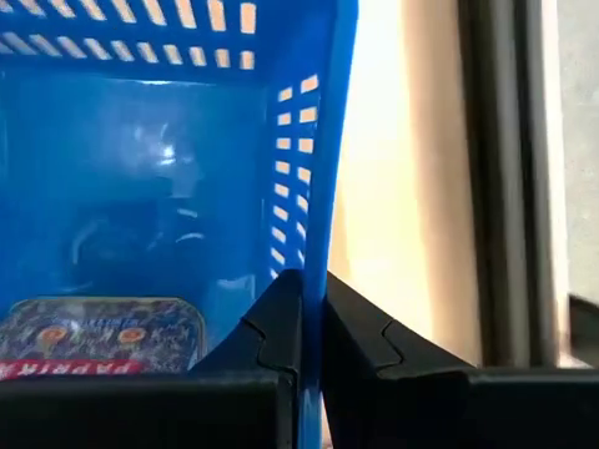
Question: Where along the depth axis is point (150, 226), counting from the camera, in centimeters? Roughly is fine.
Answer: The estimated depth of point (150, 226) from the camera is 18 centimeters.

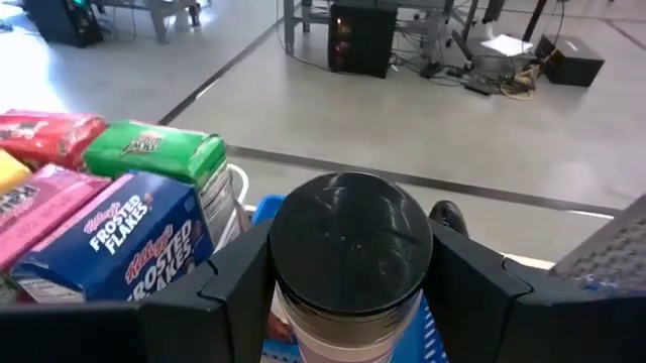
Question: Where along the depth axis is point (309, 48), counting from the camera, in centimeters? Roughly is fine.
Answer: The estimated depth of point (309, 48) from the camera is 289 centimeters.

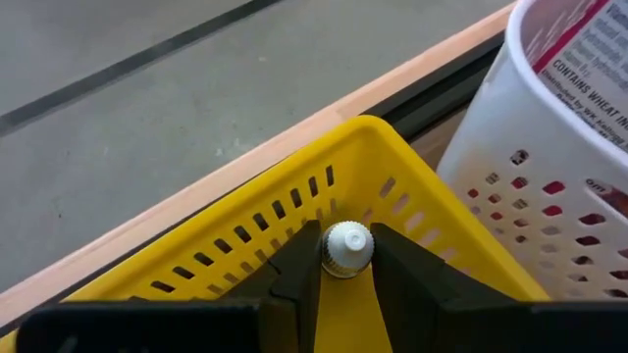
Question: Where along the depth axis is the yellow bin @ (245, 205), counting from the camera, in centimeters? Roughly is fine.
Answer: The estimated depth of the yellow bin @ (245, 205) from the camera is 9 centimeters.

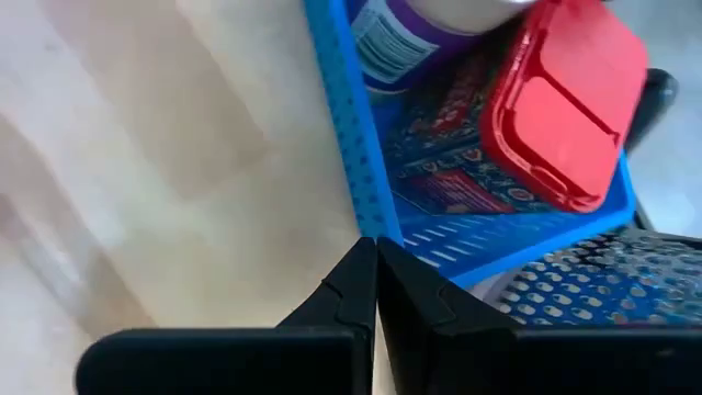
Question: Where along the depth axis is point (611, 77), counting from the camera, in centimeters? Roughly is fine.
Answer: The estimated depth of point (611, 77) from the camera is 11 centimeters.

